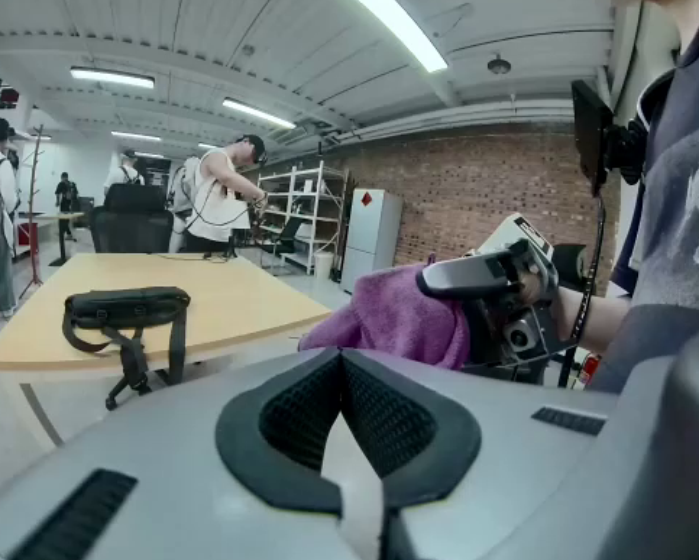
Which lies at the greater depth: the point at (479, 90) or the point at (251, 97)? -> the point at (251, 97)
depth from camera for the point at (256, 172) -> 17.2 feet
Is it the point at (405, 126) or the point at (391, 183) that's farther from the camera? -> the point at (391, 183)
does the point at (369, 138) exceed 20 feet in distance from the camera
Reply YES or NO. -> NO
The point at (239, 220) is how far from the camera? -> 4.0 feet
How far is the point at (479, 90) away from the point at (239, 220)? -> 10.1 feet
